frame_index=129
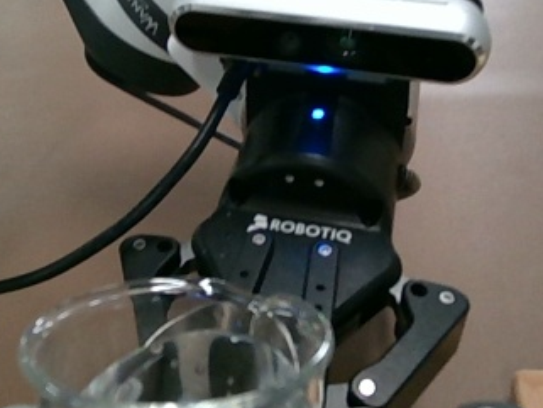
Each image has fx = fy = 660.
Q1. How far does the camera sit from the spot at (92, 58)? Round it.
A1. approx. 15 inches

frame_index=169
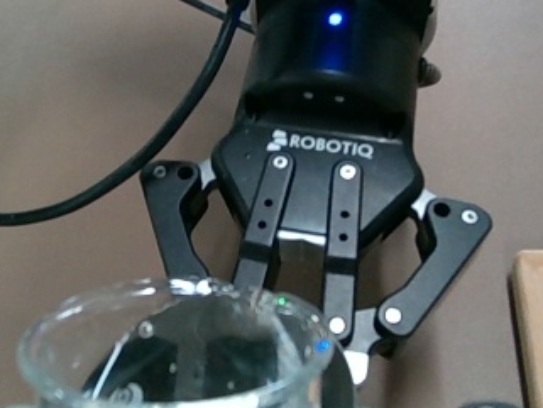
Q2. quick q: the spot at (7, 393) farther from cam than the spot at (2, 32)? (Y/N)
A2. N

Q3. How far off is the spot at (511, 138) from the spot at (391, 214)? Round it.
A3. approx. 7 inches

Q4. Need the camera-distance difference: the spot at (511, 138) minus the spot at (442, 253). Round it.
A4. approx. 6 inches

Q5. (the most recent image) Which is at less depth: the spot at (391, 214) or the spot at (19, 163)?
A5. the spot at (391, 214)

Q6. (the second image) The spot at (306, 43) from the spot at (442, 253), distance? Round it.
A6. approx. 4 inches

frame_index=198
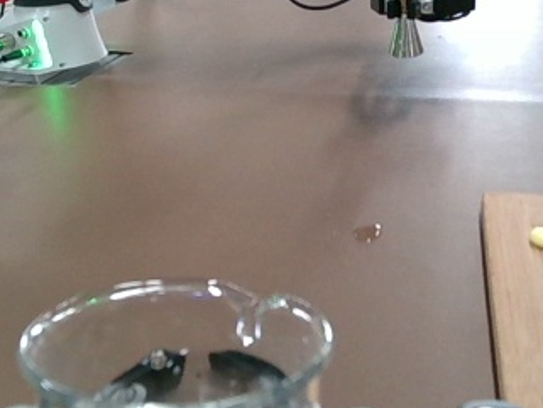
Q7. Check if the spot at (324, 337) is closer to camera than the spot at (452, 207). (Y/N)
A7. Y

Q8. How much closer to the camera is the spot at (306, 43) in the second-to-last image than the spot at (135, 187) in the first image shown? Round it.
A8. 10 inches

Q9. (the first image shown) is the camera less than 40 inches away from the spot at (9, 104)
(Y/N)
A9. Y

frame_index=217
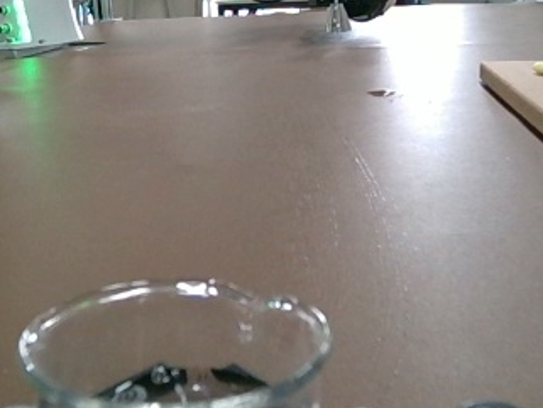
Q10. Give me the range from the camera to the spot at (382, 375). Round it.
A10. approx. 8 inches

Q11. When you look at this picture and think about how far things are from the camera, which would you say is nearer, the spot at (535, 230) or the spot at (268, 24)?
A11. the spot at (535, 230)

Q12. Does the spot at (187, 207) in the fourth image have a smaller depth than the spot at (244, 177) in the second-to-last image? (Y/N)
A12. Y

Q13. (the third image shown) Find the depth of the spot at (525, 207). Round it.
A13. approx. 22 inches

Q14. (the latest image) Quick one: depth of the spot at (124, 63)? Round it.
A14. approx. 35 inches

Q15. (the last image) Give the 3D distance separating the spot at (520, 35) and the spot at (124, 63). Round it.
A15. approx. 23 inches

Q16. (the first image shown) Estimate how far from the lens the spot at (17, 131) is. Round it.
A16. approx. 23 inches

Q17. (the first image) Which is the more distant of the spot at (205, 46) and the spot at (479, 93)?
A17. the spot at (479, 93)

